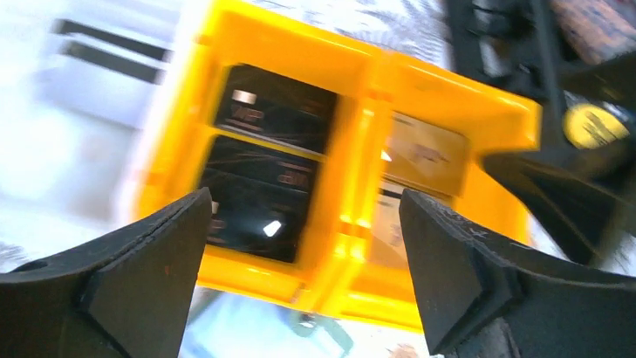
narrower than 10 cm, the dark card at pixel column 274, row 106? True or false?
true
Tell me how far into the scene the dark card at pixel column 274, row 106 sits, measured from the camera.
11.8 in
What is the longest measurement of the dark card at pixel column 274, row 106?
3.4 in
